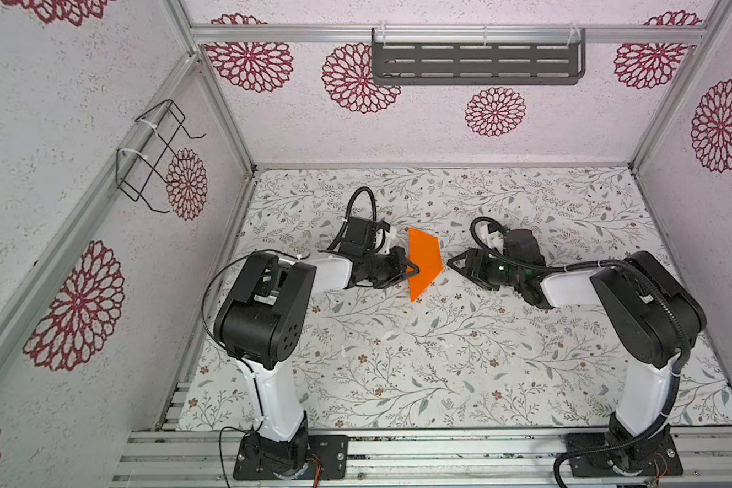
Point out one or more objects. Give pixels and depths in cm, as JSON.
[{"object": "aluminium front rail frame", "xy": [150, 457], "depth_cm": 76.5}]
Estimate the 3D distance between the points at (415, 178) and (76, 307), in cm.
80.5
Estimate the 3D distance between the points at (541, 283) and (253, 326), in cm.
47.8
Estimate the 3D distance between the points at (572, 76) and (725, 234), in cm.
50.1
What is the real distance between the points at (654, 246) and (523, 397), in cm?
54.4
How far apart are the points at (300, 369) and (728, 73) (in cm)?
113.8
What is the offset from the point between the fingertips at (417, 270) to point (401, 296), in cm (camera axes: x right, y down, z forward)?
-3.8, 6.2, 0.1
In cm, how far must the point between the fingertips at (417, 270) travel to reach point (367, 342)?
19.6
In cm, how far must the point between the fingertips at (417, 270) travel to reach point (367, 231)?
20.1
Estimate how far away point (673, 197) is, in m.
1.121
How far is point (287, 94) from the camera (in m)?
1.090
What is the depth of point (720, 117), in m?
0.948
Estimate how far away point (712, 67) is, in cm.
97.3
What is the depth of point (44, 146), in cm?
60.5
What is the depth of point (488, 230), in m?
0.939
